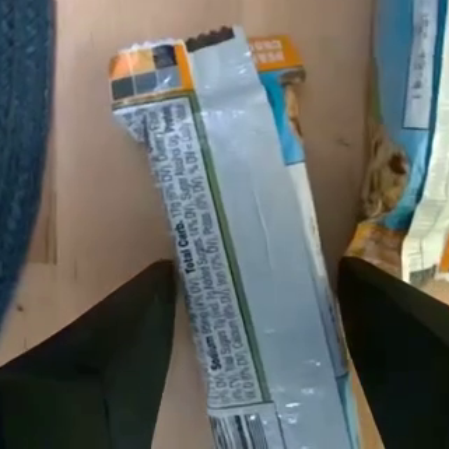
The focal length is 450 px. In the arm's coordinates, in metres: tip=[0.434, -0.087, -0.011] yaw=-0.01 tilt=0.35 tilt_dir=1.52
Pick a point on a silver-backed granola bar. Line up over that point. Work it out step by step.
Silver-backed granola bar: at (235, 225)
Spot straight below the gripper: (258, 274)
Error right in the picture: about -0.006 m
Error up in the picture: about 0.013 m
Picture right, in the arm's axes = (cos(yaw), sin(yaw)) = (cos(-0.01), sin(-0.01)) = (1.000, -0.010)
Picture up, in the arm's axes = (-sin(yaw), cos(yaw)) = (0.010, 1.000)
Move = error right * picture right + error up * picture up = -0.006 * (1.000, -0.010) + 0.013 * (0.010, 1.000) = (-0.006, 0.013) m
Goal = tip + move = (0.434, -0.087) + (-0.006, 0.013) = (0.428, -0.074) m
Distance to move = sqrt((-0.006)^2 + 0.013^2) = 0.014 m
Lined up already (within 0.02 m)? 0.014 < 0.02, so yes
